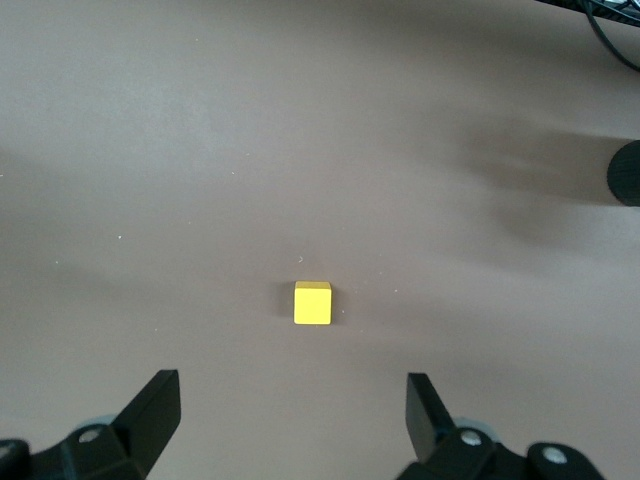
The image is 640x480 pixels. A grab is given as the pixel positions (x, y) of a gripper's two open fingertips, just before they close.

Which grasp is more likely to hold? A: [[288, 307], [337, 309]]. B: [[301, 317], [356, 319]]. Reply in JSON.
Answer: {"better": "A", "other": "finger_hits_object"}

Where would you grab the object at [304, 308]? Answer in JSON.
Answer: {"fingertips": [[289, 300], [336, 300]]}

